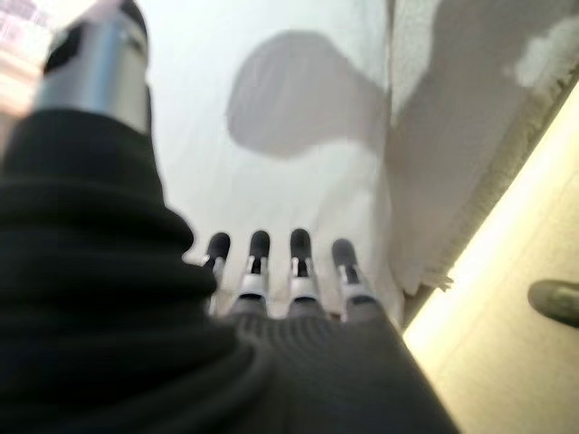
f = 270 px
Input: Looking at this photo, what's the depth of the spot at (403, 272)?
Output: About 344 mm
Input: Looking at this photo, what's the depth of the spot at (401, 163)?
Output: About 312 mm
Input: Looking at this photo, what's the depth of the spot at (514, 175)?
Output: About 332 mm
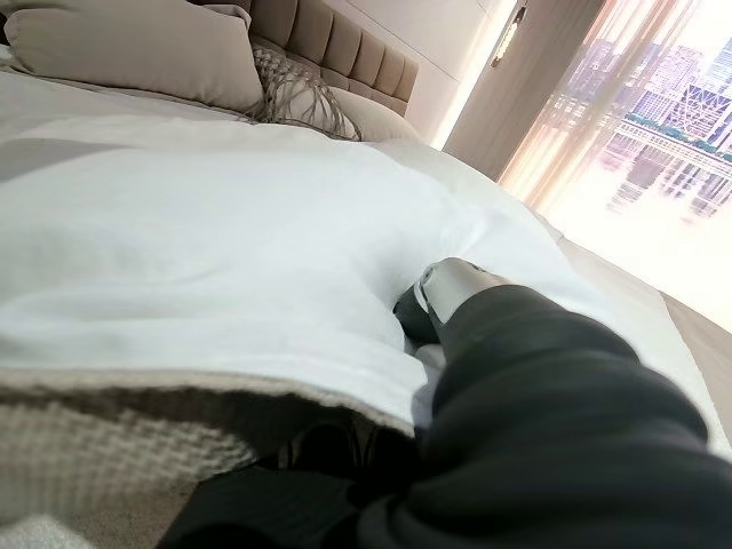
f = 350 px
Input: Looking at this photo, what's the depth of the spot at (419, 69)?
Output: About 2096 mm
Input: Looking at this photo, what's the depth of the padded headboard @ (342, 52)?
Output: About 1512 mm
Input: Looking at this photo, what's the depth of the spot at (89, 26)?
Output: About 722 mm
